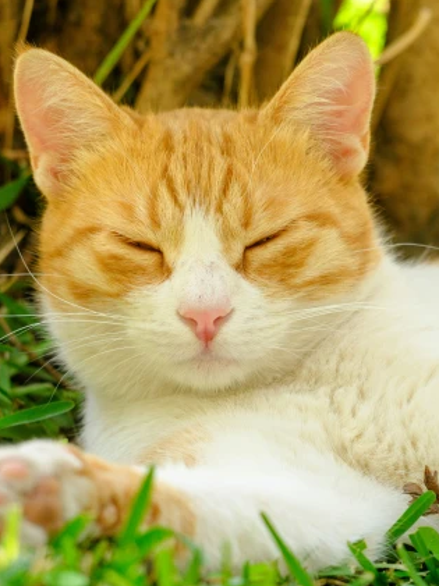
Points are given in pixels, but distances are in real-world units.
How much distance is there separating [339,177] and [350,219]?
0.12m

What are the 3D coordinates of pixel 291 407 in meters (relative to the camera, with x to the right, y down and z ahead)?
(0.14, 0.22, 2.17)

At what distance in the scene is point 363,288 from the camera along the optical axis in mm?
2371

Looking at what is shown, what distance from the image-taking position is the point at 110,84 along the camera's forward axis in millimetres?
3228

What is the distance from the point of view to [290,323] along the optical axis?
2212mm

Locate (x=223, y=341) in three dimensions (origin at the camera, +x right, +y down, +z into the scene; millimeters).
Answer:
(8, 90, 2119)

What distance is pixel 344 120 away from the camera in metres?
2.50

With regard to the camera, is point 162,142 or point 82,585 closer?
point 82,585

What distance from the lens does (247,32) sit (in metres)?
2.99

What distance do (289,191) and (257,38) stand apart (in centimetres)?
103

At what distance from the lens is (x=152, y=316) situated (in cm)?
217

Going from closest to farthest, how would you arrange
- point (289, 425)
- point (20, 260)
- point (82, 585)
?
1. point (82, 585)
2. point (289, 425)
3. point (20, 260)

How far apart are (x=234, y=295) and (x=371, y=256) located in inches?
16.0

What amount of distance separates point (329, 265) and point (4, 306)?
1.02m

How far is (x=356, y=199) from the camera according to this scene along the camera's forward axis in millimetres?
2495

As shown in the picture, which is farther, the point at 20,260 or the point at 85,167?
the point at 20,260

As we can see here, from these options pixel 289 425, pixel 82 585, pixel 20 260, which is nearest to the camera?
pixel 82 585

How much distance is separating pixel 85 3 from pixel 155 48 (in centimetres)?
27

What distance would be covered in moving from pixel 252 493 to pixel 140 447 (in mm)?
474

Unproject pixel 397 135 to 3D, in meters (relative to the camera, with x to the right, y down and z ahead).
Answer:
(0.55, -0.48, 3.50)

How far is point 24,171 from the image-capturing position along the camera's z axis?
3.02 meters

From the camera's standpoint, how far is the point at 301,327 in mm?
2248
